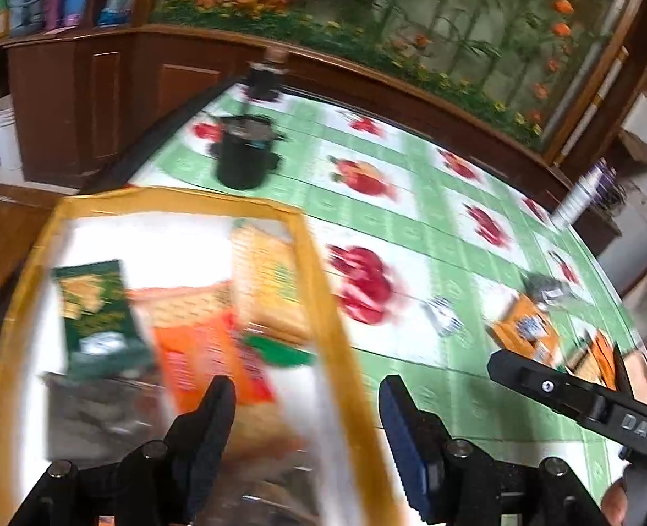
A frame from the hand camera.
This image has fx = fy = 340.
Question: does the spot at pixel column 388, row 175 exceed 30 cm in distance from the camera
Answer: Yes

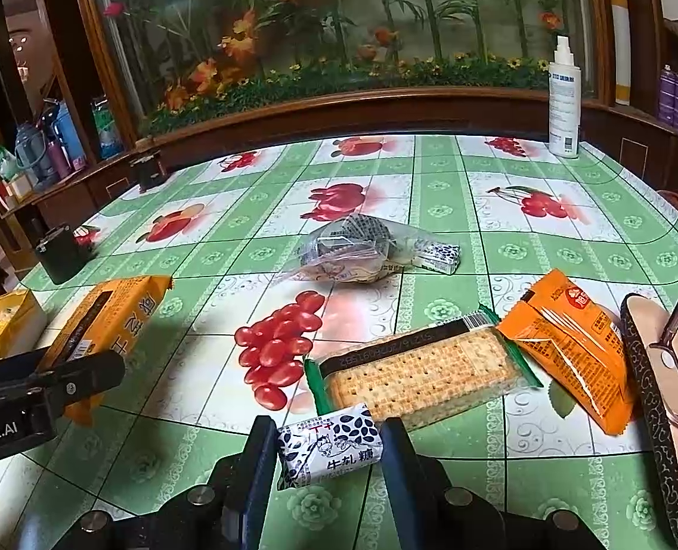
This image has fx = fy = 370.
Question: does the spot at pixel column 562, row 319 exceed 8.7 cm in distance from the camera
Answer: Yes

